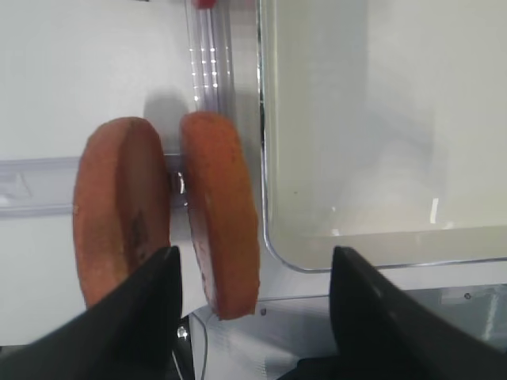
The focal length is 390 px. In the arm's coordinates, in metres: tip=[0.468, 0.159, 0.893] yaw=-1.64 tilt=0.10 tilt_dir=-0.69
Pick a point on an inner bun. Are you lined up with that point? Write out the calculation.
Inner bun: pixel (220, 212)
Where the gripper would land: (253, 237)
Offset right in the image ≈ -0.012 m
Offset up in the image ≈ 0.009 m
Image right, in the arm's axes = (cos(yaw), sin(yaw)) = (cos(-1.64), sin(-1.64)) = (-0.069, -0.998)
Image up, in the arm's axes = (-sin(yaw), cos(yaw)) = (0.998, -0.069)
Move = offset right × image right + offset up × image up = -0.012 × (-0.069, -0.998) + 0.009 × (0.998, -0.069) = (0.010, 0.011) m
Target = tip + move = (0.468, 0.159) + (0.010, 0.011) = (0.478, 0.170) m
Length of the move = √(0.010² + 0.011²) = 0.015 m
Lined up (within 0.02 m)? 0.015 < 0.02, so yes
